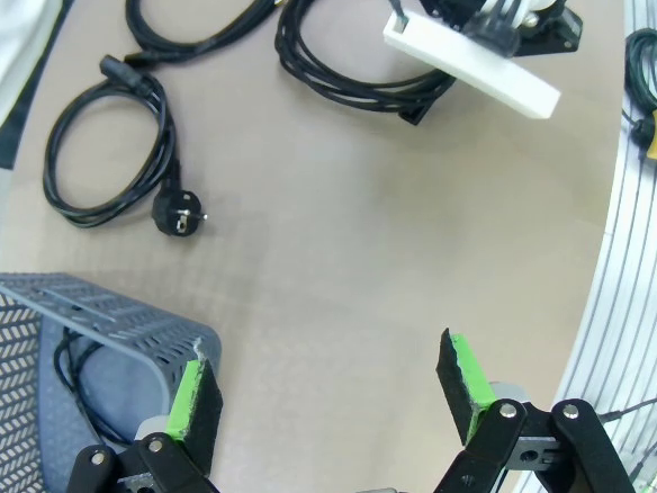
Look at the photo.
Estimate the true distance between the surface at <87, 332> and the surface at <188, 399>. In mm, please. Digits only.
151

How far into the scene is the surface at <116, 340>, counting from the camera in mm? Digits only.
221

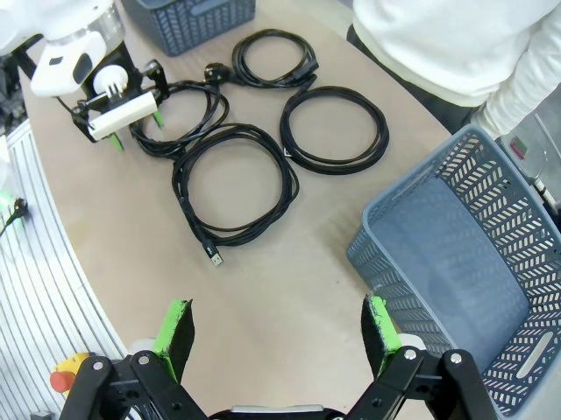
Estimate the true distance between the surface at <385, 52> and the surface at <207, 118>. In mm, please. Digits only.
340

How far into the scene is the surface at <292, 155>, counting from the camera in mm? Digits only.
443

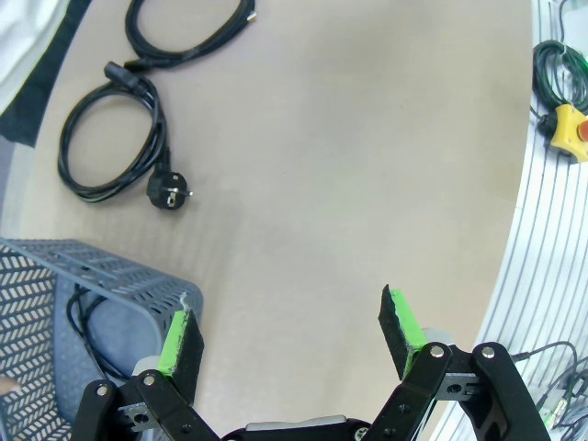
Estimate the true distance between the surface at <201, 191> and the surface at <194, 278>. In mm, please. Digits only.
92

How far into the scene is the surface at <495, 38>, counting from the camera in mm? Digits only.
308

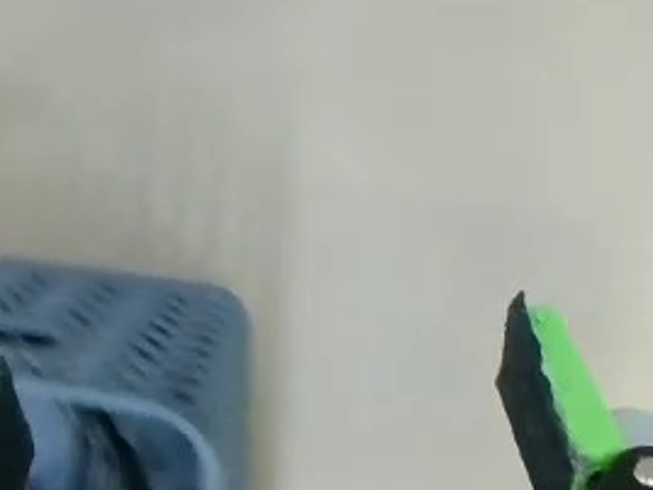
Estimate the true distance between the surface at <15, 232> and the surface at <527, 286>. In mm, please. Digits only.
235

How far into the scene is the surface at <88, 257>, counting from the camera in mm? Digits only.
398

